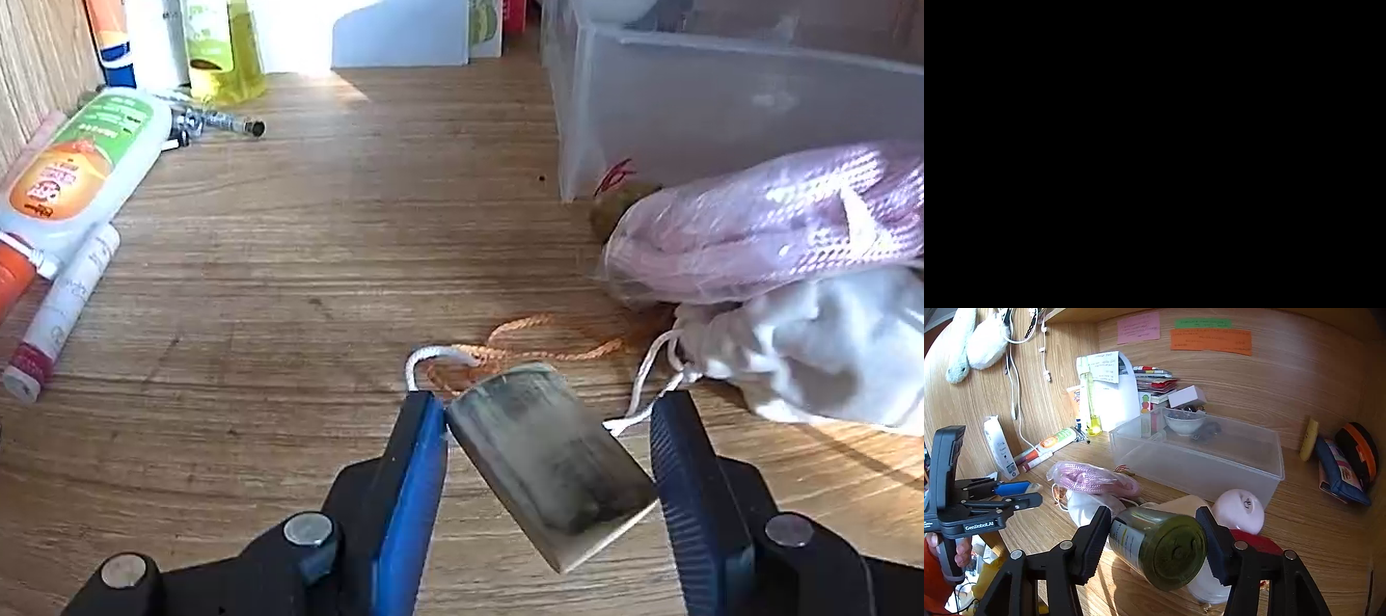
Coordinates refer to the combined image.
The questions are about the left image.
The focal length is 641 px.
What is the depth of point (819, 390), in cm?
15.6
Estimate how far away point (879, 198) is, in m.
0.136
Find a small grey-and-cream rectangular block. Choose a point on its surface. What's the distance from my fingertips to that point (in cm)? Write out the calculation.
Where the fingertips would meet: at (551, 417), depth ≈ 13.1 cm
Small grey-and-cream rectangular block: at (553, 471), depth ≈ 11.3 cm
Ahead = object depth − fingertip depth = 11.3 − 13.1 = -1.8 cm
Right of the fingertips ≈ 0.0 cm
Down from the fingertips ≈ 0.5 cm
Straight-line distance = √(ahead² + right² + down²) = √((-1.8)² + 0.0² + 0.5²) = 1.9 cm
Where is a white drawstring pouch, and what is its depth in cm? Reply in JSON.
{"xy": [853, 351], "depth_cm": 14.5}
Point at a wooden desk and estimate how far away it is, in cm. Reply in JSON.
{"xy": [344, 243], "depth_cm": 24.0}
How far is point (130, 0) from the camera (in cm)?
29.1
